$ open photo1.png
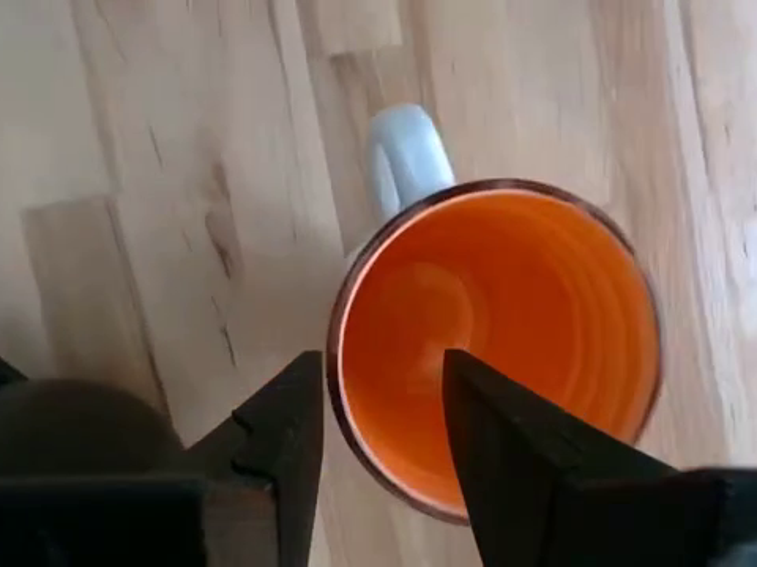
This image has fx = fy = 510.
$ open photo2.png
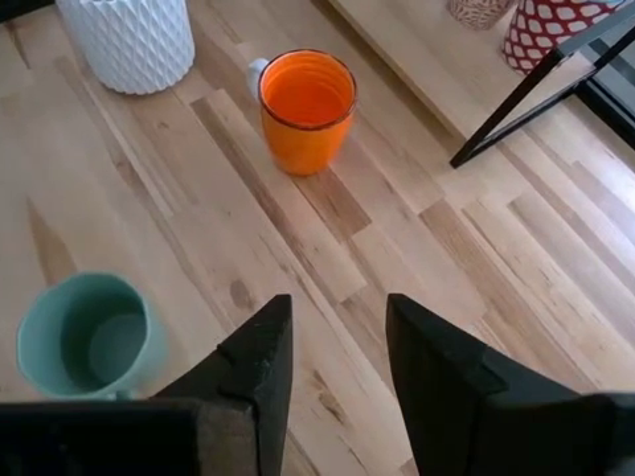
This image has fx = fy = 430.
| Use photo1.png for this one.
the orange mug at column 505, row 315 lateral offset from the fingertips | right 54 mm |
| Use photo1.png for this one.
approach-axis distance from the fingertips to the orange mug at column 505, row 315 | 89 mm |
